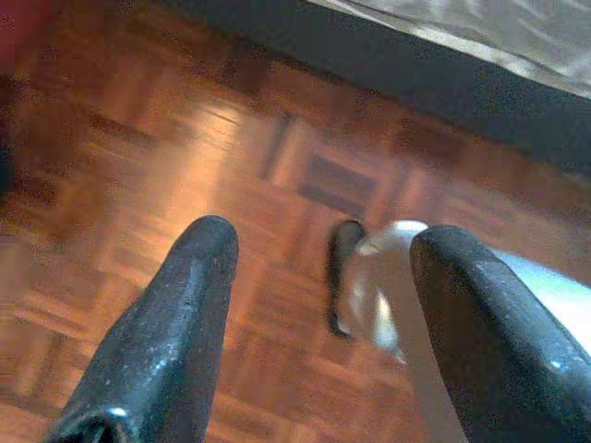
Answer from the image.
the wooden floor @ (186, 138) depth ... 644 millimeters
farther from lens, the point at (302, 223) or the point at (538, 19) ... the point at (302, 223)
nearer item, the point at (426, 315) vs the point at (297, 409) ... the point at (426, 315)
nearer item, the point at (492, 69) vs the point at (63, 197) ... the point at (492, 69)
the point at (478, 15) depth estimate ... 374 millimeters
